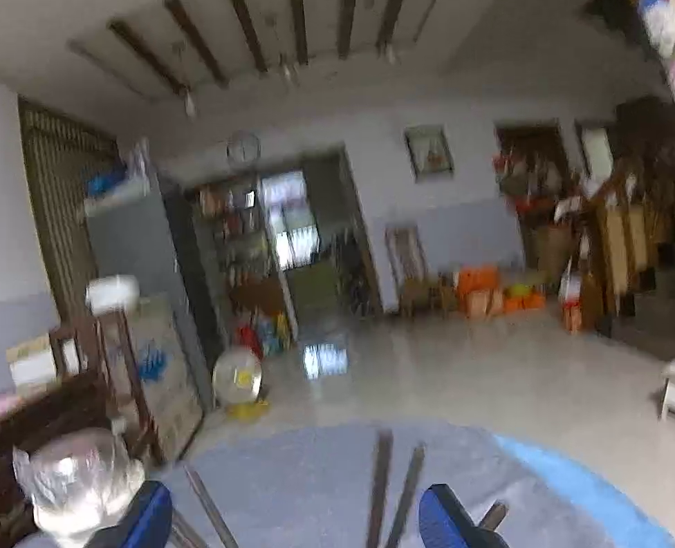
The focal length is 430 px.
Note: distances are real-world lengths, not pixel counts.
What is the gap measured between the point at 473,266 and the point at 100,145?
4.096 m

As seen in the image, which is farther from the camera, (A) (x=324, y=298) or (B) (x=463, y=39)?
(A) (x=324, y=298)

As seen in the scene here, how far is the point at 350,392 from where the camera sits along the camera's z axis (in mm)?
2778

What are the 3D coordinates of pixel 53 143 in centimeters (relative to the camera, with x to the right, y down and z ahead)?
(-206.4, -113.2, 261.9)

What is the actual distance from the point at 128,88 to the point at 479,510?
12.891 ft

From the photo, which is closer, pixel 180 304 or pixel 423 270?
pixel 180 304

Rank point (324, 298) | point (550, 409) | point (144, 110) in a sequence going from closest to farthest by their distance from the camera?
point (550, 409) < point (144, 110) < point (324, 298)

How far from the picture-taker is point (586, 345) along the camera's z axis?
263.8 centimetres

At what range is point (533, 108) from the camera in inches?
184.71

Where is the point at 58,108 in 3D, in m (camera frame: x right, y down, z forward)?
(-2.163, -1.515, 2.764)

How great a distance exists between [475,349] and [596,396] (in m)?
1.289

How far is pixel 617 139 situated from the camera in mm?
4689

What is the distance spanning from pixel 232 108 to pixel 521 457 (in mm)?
4820

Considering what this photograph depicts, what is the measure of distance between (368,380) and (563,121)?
429.2 centimetres

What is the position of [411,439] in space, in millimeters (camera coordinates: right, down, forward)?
(125, 262, 647)

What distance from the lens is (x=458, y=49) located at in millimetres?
4267

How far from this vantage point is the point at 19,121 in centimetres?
220.2

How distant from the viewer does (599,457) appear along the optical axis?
1.348 meters

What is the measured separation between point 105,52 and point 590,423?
3729 mm

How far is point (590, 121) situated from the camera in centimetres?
471.2

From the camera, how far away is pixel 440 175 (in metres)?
4.749

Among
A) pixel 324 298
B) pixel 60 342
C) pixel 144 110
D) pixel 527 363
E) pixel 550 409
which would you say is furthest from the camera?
pixel 324 298
